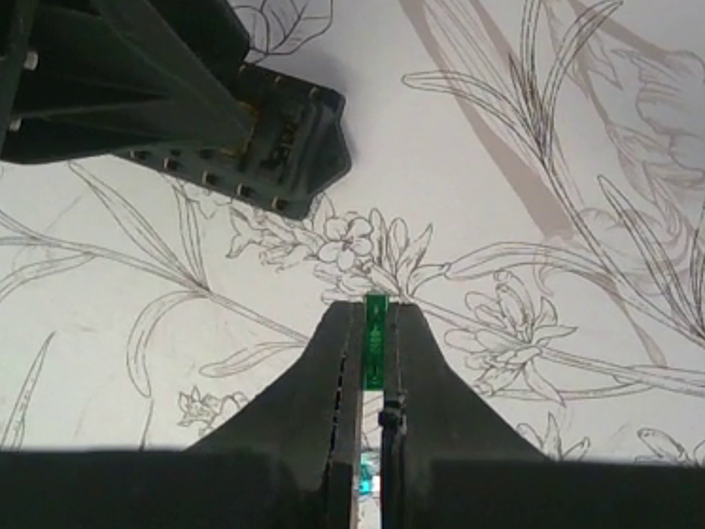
From the viewpoint of this photo, the point at 38,286 is 32.2 cm away.
From the viewpoint of this photo, the green fuse at 373,322 is 12.9 cm away.
From the viewpoint of this photo, the point at 104,119 is 22.8 cm away.
From the viewpoint of this photo, the point at 309,163 is 27.1 cm away.
From the viewpoint of this photo, the point at 63,365 is 32.0 cm away.
From the viewpoint of this photo, the point at 414,373 is 10.3 cm away.
The actual distance between the green fuse at 373,322 and the point at 309,163 is close to 15.1 cm.
